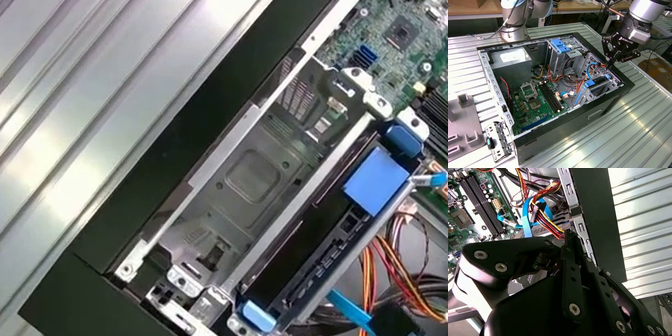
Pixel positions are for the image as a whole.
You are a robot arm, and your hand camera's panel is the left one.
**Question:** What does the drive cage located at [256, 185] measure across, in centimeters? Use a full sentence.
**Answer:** Width-wise, the drive cage located at [256, 185] comes in at 8.5 cm.

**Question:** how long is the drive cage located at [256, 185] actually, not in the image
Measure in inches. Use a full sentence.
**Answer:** Along its longest axis, the drive cage located at [256, 185] measures 5.5 in.

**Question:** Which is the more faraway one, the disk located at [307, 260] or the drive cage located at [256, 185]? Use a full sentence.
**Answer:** Comparing the disk located at [307, 260] with the drive cage located at [256, 185], the object at greater depth is the drive cage.

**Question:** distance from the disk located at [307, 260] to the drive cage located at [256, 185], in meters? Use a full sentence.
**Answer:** Going straight from the disk located at [307, 260] to the drive cage located at [256, 185] covers 0.157 m.

